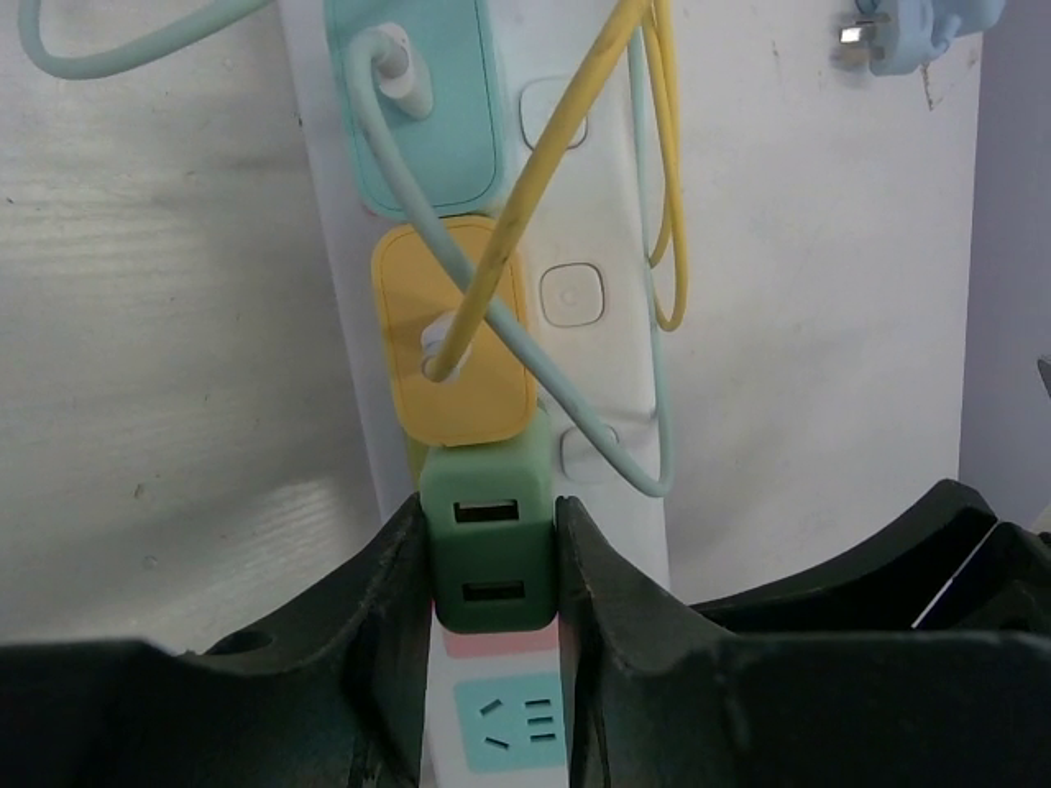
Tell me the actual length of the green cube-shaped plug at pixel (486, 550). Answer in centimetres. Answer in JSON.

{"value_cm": 3.9}

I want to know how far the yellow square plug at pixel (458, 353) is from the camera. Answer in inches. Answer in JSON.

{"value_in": 4.4}

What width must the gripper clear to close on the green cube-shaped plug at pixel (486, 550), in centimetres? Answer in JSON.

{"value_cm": 2.5}

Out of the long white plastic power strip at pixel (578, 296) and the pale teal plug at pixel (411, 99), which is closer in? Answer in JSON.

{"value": "pale teal plug"}

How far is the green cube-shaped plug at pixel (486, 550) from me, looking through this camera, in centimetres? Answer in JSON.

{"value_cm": 12.7}

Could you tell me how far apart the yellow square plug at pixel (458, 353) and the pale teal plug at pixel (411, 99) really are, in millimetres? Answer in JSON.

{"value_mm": 50}

